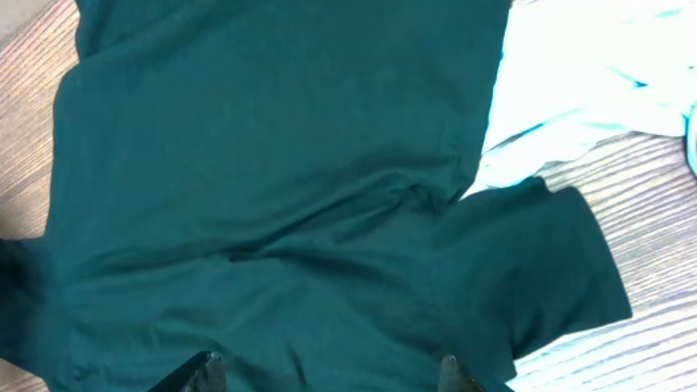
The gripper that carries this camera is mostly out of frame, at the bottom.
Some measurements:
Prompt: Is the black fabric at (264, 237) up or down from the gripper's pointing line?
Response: You'd move down.

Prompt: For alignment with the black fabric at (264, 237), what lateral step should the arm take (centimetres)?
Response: Approximately 6.4 centimetres to the left.

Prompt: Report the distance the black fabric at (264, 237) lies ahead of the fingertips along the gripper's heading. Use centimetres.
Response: Estimated 29.2 centimetres.

